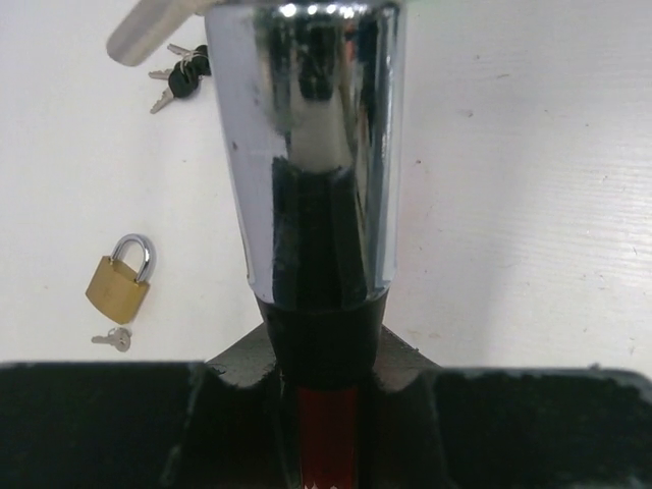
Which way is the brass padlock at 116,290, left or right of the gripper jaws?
Left.

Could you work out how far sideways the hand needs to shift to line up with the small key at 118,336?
Left 0.182 m.

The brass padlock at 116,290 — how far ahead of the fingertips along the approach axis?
Approximately 0.099 m.

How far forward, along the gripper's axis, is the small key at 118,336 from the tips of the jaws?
Approximately 0.078 m.

